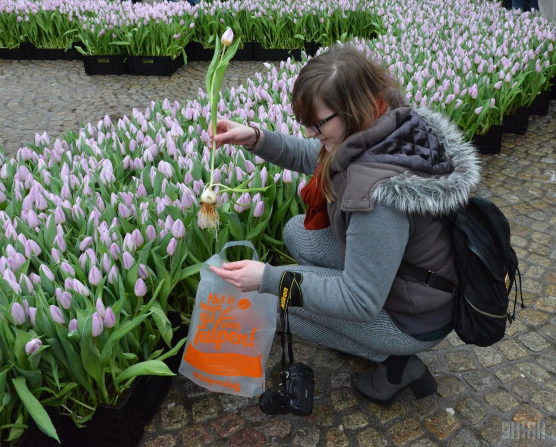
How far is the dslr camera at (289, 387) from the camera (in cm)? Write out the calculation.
Opposite edges: (259, 398), (313, 398)
Actual size ≈ 20.6 cm
Size in the image = 313 − 259 = 54 px
Focal length ≈ 560 px
Depth = focal length × actual size / size in the image = 560 × 20.6 / 54 = 213.6 cm
